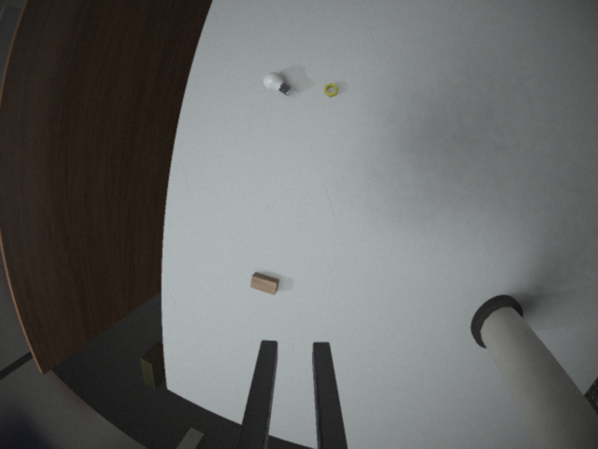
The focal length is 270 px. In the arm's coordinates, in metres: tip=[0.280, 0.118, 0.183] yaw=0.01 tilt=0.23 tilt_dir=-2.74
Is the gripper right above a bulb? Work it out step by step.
Bulb: at (277, 83)
Spot straight below the gripper: (338, 227)
Gap right in the image ≈ -0.082 m
Gap up in the image ≈ 0.183 m
Image right, in the arm's axes = (cos(yaw), sin(yaw)) = (cos(0.01), sin(0.01)) = (1.000, 0.010)
Image up, in the arm's axes = (-sin(yaw), cos(yaw)) = (-0.010, 1.000)
Move = gap right × image right + gap up × image up = -0.082 × (1.000, 0.010) + 0.183 × (-0.010, 1.000) = (-0.084, 0.182) m
New position = tip + move = (0.280, 0.118) + (-0.084, 0.182) = (0.196, 0.300) m
Length of the move = √((-0.084)² + 0.182²) = 0.200 m
Lined up (within 0.02 m)? 0.200 ≥ 0.02, so no
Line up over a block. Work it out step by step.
Block: at (264, 283)
Spot straight below the gripper: (338, 227)
Gap right in the image ≈ -0.098 m
Gap up in the image ≈ -0.088 m
Image right, in the arm's axes = (cos(yaw), sin(yaw)) = (cos(0.01), sin(0.01)) = (1.000, 0.010)
Image up, in the arm's axes = (-sin(yaw), cos(yaw)) = (-0.010, 1.000)
Move = gap right × image right + gap up × image up = -0.098 × (1.000, 0.010) + (-0.088) × (-0.010, 1.000) = (-0.097, -0.089) m
New position = tip + move = (0.280, 0.118) + (-0.097, -0.089) = (0.183, 0.029) m
Length of the move = √((-0.097)² + (-0.089)²) = 0.132 m
Lined up already (within 0.02 m)? 0.132 ≥ 0.02, so no
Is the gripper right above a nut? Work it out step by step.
Nut: at (328, 86)
Spot straight below the gripper: (338, 227)
Gap right in the image ≈ -0.019 m
Gap up in the image ≈ 0.181 m
Image right, in the arm's axes = (cos(yaw), sin(yaw)) = (cos(0.01), sin(0.01)) = (1.000, 0.010)
Image up, in the arm's axes = (-sin(yaw), cos(yaw)) = (-0.010, 1.000)
Move = gap right × image right + gap up × image up = -0.019 × (1.000, 0.010) + 0.181 × (-0.010, 1.000) = (-0.021, 0.181) m
New position = tip + move = (0.280, 0.118) + (-0.021, 0.181) = (0.259, 0.299) m
Length of the move = √((-0.021)² + 0.181²) = 0.182 m
Lined up (within 0.02 m)? 0.182 ≥ 0.02, so no
